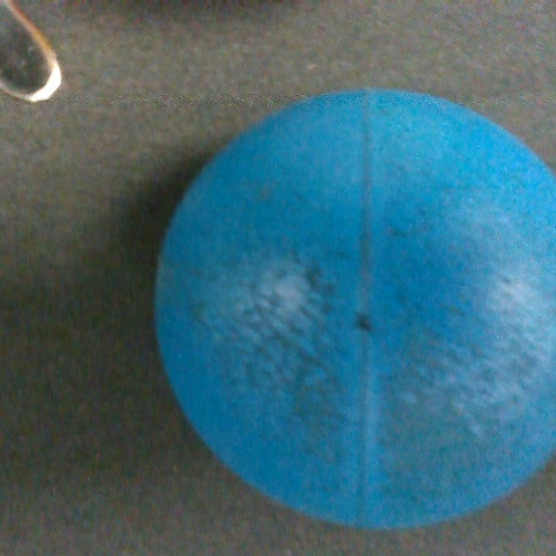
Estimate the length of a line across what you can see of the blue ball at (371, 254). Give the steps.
Actual span ≈ 5.7 cm
Edge pixels: (371, 90), (371, 527)
Span in pixels = 527 - 90 = 437 px
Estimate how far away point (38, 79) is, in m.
0.14
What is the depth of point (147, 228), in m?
0.14
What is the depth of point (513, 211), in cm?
8.4
